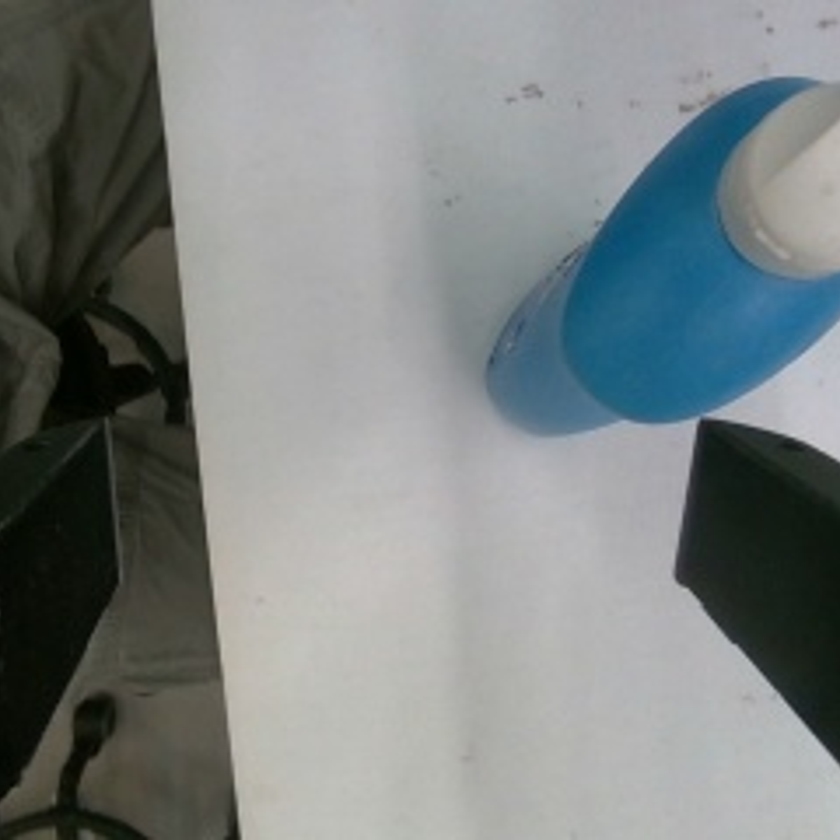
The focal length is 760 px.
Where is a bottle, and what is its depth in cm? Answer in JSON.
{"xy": [764, 218], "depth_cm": 13.6}
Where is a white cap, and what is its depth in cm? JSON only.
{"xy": [831, 166], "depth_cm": 12.7}
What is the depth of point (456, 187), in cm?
32.5
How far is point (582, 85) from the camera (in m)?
0.32
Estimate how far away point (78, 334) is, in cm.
56.3
